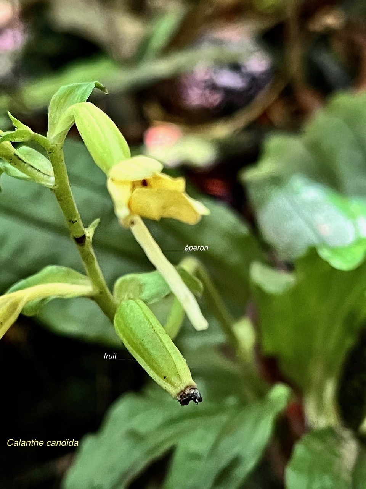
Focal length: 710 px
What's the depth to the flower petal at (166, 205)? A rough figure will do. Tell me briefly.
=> 117 mm from the camera.
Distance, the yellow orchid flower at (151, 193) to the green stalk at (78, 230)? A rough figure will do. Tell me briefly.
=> Somewhere around 17 mm.
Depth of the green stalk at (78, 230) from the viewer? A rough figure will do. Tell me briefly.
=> 123 mm, roughly.
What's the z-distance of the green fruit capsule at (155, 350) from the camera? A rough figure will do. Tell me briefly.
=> 115 mm from the camera.
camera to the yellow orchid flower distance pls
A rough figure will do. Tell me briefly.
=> About 113 mm from the camera.
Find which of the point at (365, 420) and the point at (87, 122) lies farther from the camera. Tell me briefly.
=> The point at (365, 420) is more distant.
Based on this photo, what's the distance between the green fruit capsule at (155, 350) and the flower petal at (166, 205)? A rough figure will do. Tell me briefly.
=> I'd say 24 mm.
